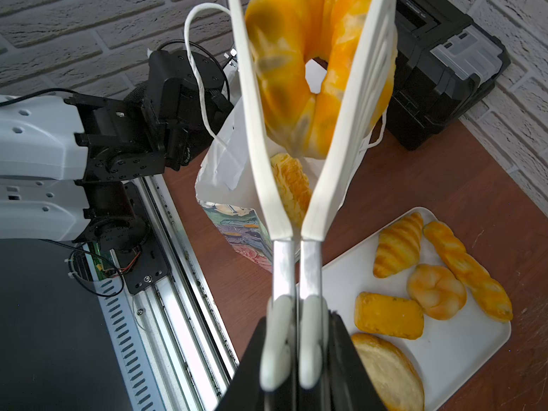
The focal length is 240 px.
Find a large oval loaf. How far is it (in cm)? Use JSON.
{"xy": [388, 373], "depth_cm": 35.3}
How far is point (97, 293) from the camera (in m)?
0.39
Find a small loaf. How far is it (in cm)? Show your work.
Pixel: (388, 316)
Endpoints: (354, 310), (423, 321)
Size in pixels = √((423 − 354)² + (321 − 310)²) = 70 px
Physical size ≈ 11.4 cm
Depth = focal length × physical size ÷ size in pixels = 240 × 11.4 ÷ 70 = 39.1 cm
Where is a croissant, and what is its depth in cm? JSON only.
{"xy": [398, 246], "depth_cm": 43.6}
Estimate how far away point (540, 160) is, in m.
0.51
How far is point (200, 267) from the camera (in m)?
0.44
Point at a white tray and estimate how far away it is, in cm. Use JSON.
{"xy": [451, 346], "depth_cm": 42.7}
